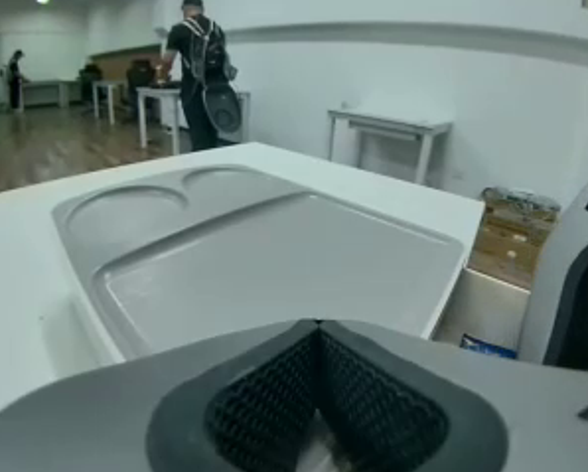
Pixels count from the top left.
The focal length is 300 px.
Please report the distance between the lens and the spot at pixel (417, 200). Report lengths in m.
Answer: 0.494
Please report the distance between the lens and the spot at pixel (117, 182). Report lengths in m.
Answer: 0.469
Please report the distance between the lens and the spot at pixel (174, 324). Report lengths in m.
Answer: 0.127
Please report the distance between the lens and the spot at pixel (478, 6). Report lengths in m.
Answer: 1.416
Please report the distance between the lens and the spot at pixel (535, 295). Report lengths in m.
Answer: 0.113
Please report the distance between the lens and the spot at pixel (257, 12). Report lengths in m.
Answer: 2.528
